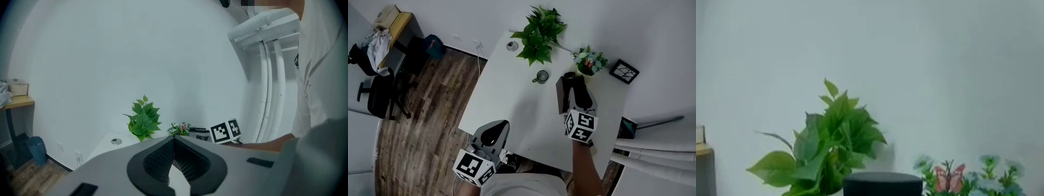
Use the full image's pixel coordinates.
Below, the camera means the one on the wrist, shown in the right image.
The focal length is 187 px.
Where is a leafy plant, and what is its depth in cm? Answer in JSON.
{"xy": [827, 145], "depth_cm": 31.6}
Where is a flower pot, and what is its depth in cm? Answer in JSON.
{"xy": [976, 185], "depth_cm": 21.6}
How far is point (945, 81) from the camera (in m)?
0.35
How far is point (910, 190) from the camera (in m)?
0.10
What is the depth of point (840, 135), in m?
0.33
